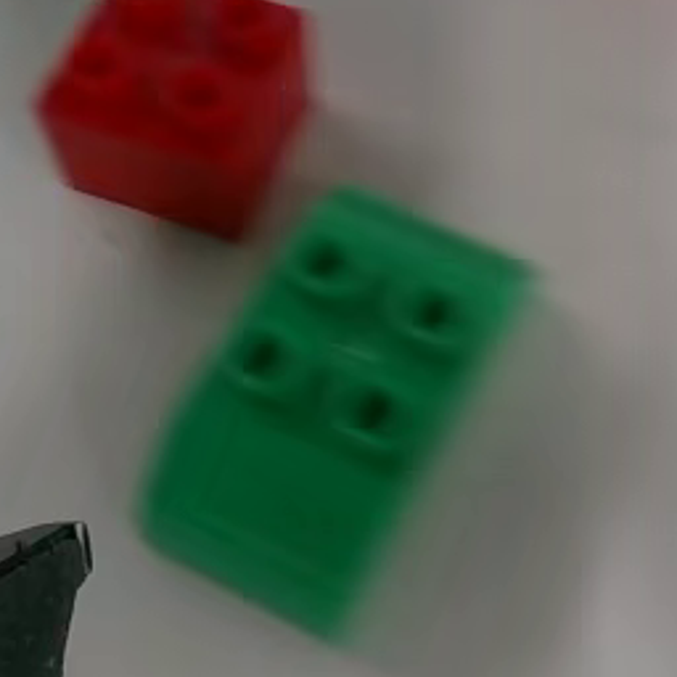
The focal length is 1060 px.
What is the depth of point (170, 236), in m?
0.168
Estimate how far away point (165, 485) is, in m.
0.142
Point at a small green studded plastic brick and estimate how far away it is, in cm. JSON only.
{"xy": [310, 429], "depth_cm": 13.9}
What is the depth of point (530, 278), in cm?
16.5
